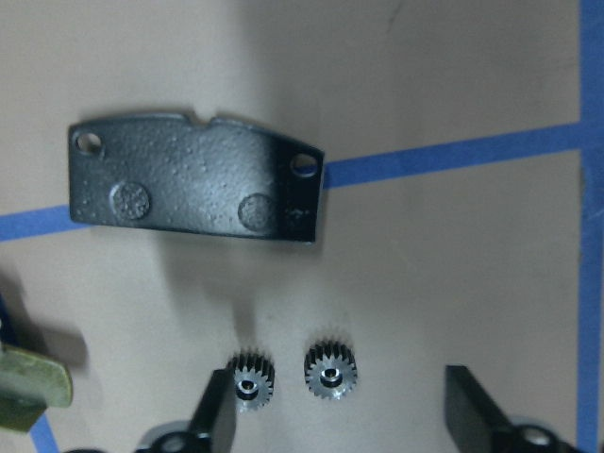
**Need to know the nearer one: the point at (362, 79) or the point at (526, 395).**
point at (362, 79)

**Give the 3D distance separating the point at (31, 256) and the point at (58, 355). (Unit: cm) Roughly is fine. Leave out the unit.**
4

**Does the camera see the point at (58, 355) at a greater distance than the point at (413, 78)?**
yes

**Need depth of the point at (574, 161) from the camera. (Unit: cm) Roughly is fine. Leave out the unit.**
17

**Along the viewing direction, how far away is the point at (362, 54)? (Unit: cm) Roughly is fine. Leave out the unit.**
16

